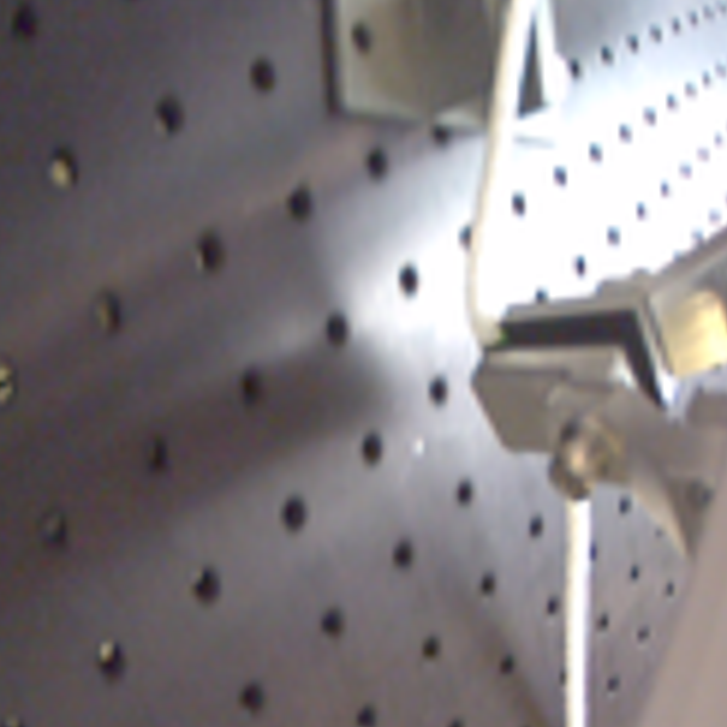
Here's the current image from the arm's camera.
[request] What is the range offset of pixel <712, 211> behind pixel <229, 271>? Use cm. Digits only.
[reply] 14.4
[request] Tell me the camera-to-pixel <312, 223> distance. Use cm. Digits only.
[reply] 14.7
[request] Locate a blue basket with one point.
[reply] not in the image
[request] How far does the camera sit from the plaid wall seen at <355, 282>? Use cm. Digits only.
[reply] can't see any plaid wall
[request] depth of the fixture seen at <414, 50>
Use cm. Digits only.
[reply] 16.0
